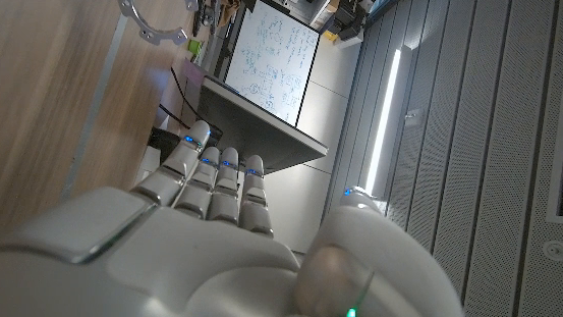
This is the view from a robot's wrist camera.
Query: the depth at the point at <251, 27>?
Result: 208.3 centimetres
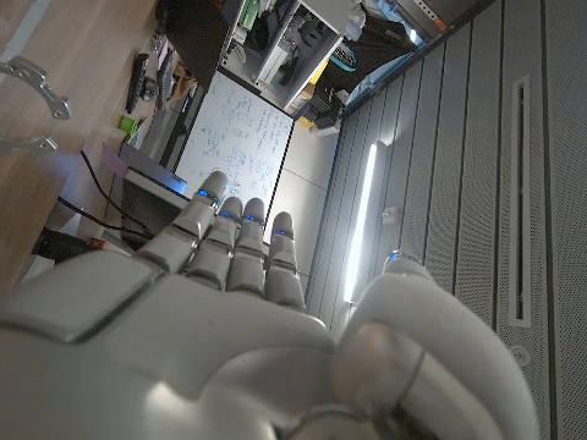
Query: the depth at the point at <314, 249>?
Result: 266.7 centimetres
